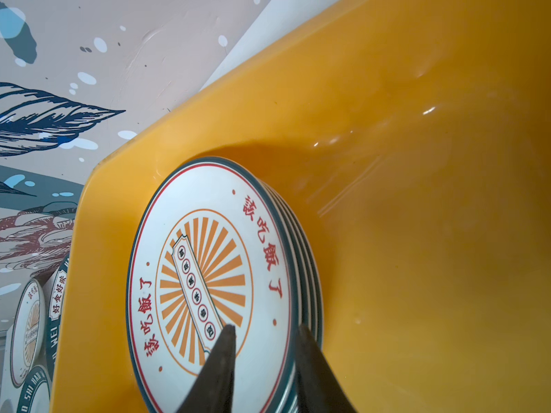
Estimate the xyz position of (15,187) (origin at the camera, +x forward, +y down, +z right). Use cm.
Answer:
(29.2, -2.4, -34.8)

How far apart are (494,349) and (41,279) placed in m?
0.681

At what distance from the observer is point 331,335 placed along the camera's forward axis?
0.468 feet

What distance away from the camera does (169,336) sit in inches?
7.19

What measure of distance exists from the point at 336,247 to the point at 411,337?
0.055m

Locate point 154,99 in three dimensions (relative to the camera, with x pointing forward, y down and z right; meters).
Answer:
(0.271, -0.120, -0.147)

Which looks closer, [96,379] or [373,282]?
[373,282]

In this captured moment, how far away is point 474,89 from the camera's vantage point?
11.3 centimetres

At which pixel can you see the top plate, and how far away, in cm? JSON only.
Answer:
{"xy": [207, 286], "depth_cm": 16.6}

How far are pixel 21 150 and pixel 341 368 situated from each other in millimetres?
392

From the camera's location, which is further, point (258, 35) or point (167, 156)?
point (258, 35)

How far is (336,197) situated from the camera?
0.502ft

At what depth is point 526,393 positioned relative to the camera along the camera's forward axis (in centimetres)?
9.9

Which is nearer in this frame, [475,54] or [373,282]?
[475,54]

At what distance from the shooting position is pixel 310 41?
10.0cm

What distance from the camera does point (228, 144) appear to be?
171mm

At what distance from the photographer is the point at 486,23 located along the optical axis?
0.290 feet
